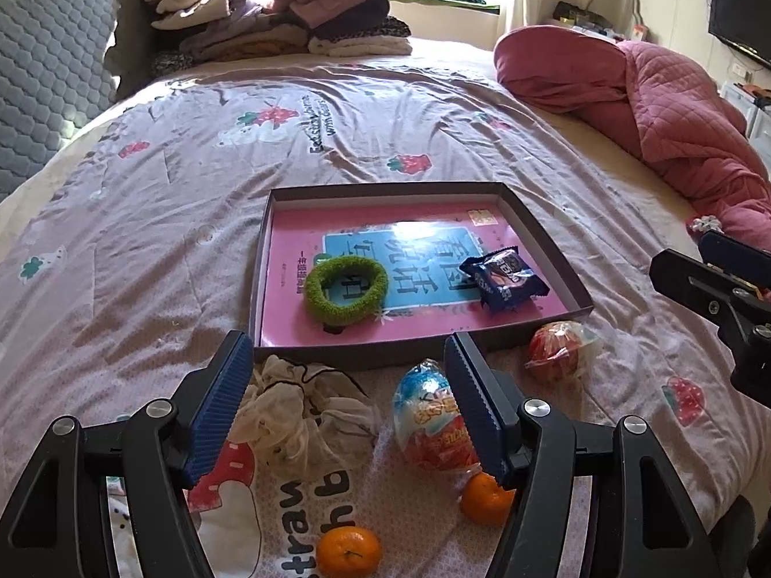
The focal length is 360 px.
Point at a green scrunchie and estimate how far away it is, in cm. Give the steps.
Location: (330, 313)
Opposite edges: (303, 291), (386, 291)
Size in pixels = 386 - 303 = 83 px
True size ≈ 7.0 cm
Depth = focal length × true size / size in pixels = 360 × 7.0 / 83 = 30.4 cm
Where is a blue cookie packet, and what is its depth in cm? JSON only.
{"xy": [506, 282], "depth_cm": 30.0}
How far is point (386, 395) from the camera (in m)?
0.245
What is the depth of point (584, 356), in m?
0.220
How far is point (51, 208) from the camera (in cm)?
40.1
